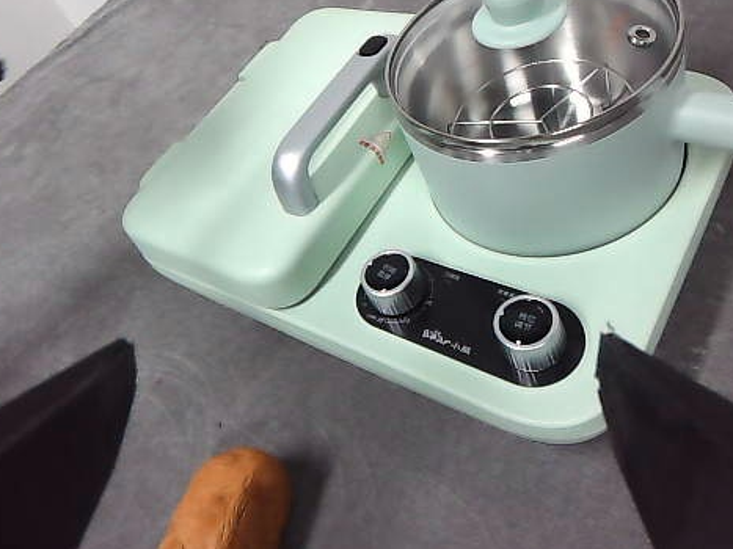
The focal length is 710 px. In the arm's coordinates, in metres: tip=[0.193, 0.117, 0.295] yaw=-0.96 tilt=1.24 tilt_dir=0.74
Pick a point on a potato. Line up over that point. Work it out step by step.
Potato: at (225, 507)
Where the gripper would land: below the image
Offset right in the image ~ -0.161 m
Offset up in the image ~ 0.092 m
Image right, in the arm's axes = (cos(yaw), sin(yaw)) = (cos(-0.96), sin(-0.96)) = (0.574, -0.819)
Image up, in the arm's axes = (-sin(yaw), cos(yaw)) = (0.819, 0.574)
Move = offset right * image right + offset up * image up = -0.161 * (0.574, -0.819) + 0.092 * (0.819, 0.574) = (-0.017, 0.185) m
New position = tip + move = (0.193, 0.117) + (-0.017, 0.185) = (0.176, 0.302) m
Distance to move = sqrt((-0.017)**2 + 0.185**2) = 0.186 m
Lined up already (within 0.02 m)? 0.186 >= 0.02, so no
